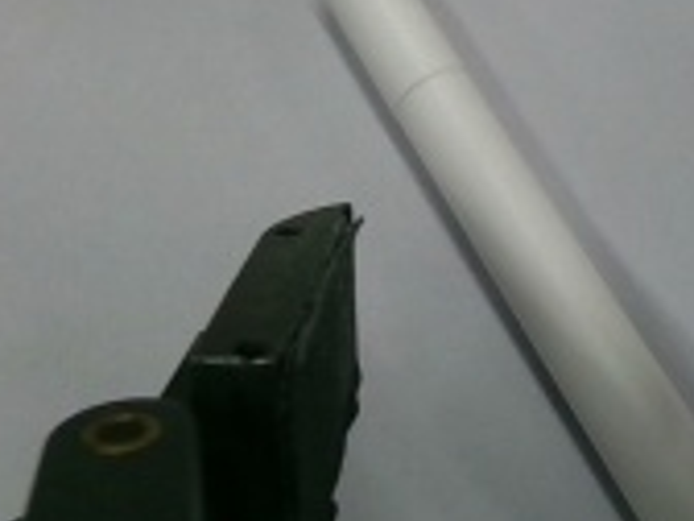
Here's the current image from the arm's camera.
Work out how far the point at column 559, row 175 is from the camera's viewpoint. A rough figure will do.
Approximately 13 cm.
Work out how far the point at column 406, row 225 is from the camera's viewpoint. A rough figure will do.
Approximately 13 cm.
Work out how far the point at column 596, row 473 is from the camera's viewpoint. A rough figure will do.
Approximately 12 cm.
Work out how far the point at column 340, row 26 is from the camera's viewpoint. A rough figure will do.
Approximately 14 cm.
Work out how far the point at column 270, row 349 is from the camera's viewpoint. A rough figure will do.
Approximately 7 cm.
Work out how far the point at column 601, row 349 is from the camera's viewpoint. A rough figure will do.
Approximately 11 cm.
